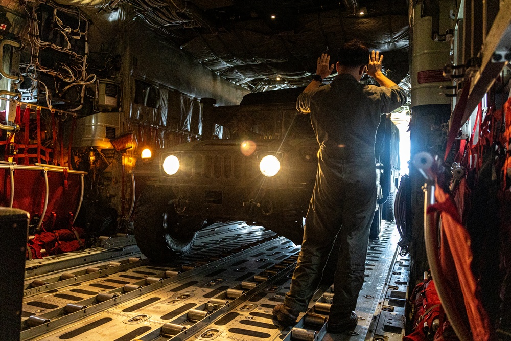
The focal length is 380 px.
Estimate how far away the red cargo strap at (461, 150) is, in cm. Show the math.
Endpoints: (464, 138), (457, 162)
Actual size ≈ 15.5 cm
Size in the image = √((464 − 457)² + (162 − 138)²) = 25 px
Distance from the camera = focal length × actual size / size in the image = 380 × 15.5 / 25 = 235.6 cm
